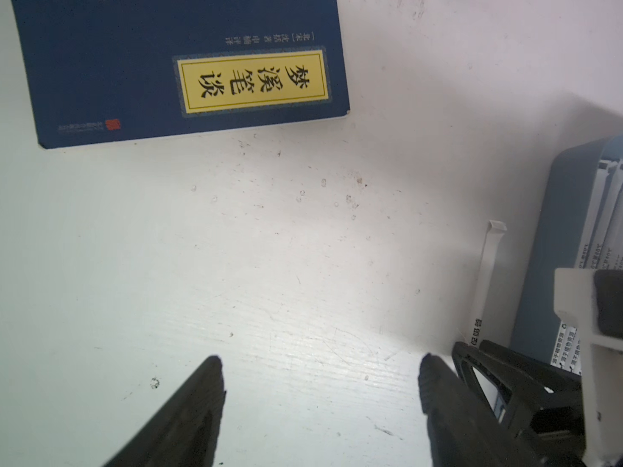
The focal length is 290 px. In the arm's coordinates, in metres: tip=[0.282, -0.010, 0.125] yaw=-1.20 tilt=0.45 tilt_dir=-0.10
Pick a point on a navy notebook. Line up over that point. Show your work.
Navy notebook: at (163, 45)
Going straight down, the gripper lands at: (295, 271)
Error right in the image: about -0.079 m
Error up in the image: about 0.137 m
Image right, in the arm's axes = (cos(yaw), sin(yaw)) = (cos(-1.20), sin(-1.20)) = (0.362, -0.932)
Image up, in the arm's axes = (-sin(yaw), cos(yaw)) = (0.932, 0.362)
Move = error right * image right + error up * image up = -0.079 * (0.362, -0.932) + 0.137 * (0.932, 0.362) = (0.099, 0.123) m
New position = tip + move = (0.282, -0.010) + (0.099, 0.123) = (0.381, 0.113) m
Distance to move = sqrt(0.099^2 + 0.123^2) = 0.158 m
Lined up already (within 0.02 m)? 0.158 >= 0.02, so no
